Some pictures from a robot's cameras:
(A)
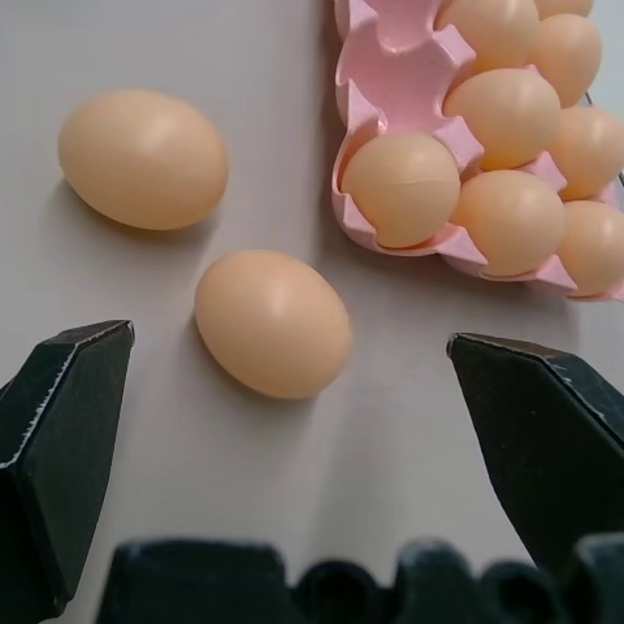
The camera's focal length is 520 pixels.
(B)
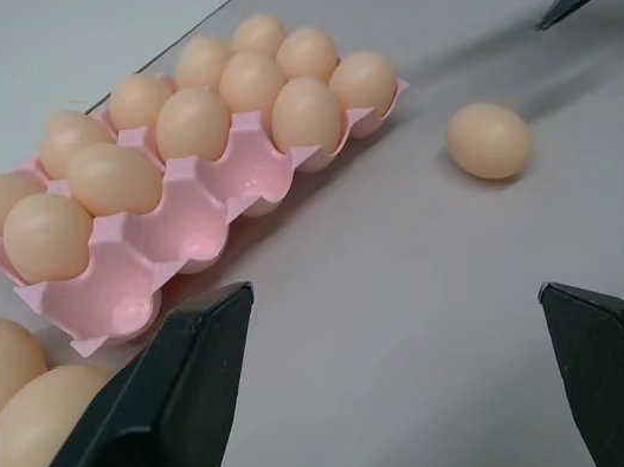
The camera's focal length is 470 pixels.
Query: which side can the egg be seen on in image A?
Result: left
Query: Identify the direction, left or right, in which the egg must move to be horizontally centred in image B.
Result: left
